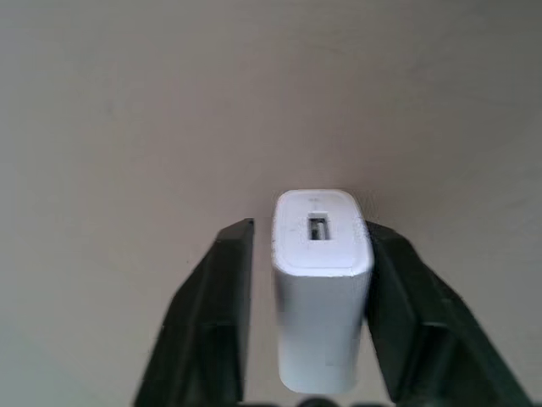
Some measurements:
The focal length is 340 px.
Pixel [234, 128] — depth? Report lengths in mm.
Approximately 103 mm
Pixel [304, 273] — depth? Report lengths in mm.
Approximately 76 mm
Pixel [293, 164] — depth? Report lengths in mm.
Approximately 105 mm
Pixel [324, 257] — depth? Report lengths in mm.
Approximately 79 mm
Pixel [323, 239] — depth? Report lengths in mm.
Approximately 88 mm
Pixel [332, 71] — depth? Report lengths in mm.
Approximately 91 mm
